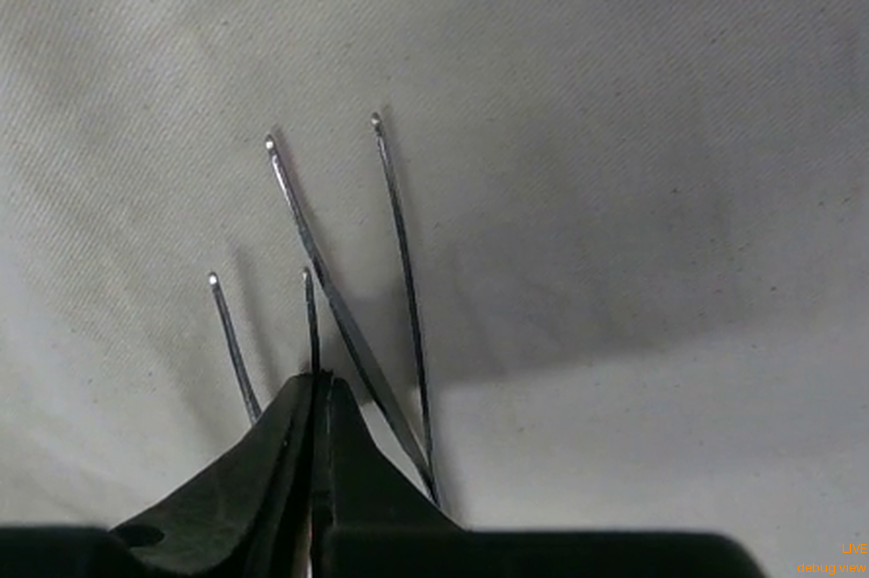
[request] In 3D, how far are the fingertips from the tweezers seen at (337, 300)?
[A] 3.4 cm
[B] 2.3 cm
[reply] B
